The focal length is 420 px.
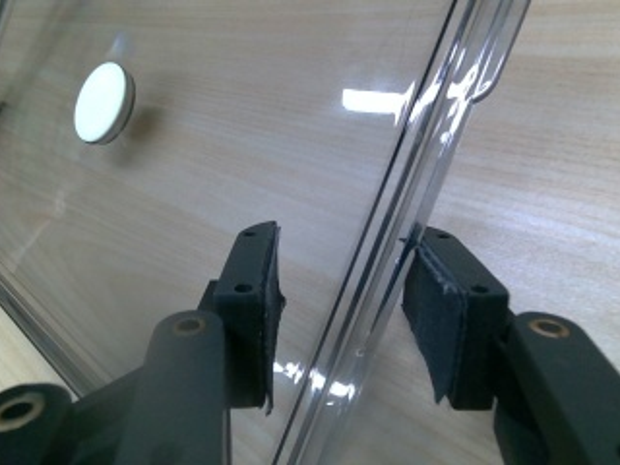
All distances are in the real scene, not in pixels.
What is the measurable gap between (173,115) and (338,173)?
0.304 ft

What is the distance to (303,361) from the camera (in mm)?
103

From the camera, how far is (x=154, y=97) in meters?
0.198

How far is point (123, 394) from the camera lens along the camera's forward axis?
5.9 centimetres

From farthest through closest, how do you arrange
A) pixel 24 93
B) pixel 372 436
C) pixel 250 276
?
pixel 24 93
pixel 372 436
pixel 250 276

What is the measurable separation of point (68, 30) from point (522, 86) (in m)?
0.279

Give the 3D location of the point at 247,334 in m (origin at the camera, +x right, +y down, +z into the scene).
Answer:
(-0.010, 0.017, 0.069)

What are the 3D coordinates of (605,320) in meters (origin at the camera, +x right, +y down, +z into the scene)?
(0.064, 0.019, 0.091)

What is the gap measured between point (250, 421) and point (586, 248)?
0.309ft

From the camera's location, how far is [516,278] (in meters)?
0.102

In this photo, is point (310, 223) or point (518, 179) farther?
point (310, 223)

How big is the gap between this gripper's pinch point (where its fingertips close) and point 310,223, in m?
0.025

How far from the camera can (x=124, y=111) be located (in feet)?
0.570

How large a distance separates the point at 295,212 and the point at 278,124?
37mm

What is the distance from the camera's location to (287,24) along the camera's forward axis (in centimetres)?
17.1

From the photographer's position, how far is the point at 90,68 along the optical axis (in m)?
0.238

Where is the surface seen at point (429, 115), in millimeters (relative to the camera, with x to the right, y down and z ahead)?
(36, -35, 127)

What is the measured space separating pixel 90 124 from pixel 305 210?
10.6 centimetres

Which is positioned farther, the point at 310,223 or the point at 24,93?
the point at 24,93

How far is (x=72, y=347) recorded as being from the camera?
0.169m

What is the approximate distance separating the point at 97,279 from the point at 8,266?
76mm

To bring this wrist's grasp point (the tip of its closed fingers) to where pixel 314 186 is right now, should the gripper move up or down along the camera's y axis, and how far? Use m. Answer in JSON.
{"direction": "up", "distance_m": 0.021}

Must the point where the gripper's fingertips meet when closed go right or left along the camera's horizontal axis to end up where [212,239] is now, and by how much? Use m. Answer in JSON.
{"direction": "left", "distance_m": 0.042}

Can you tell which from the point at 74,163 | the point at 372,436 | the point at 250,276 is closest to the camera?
the point at 250,276

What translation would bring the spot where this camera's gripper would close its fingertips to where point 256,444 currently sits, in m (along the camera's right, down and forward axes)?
(-0.023, 0.053, 0.005)

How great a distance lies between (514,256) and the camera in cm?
10.3

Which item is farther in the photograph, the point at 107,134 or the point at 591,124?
the point at 107,134
